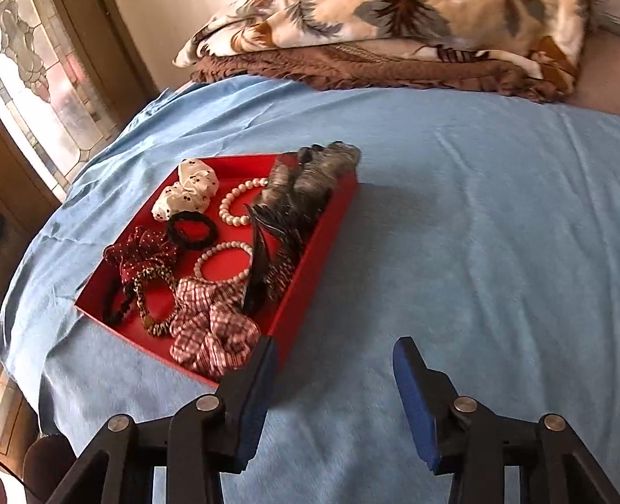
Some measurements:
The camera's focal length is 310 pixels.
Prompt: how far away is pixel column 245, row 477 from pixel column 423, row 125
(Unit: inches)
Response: 16.2in.

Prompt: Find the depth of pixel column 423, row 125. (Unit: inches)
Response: 14.1in.

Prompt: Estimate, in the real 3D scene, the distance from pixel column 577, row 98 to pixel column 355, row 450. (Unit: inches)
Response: 23.1in.

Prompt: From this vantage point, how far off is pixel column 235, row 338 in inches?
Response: 7.7in.

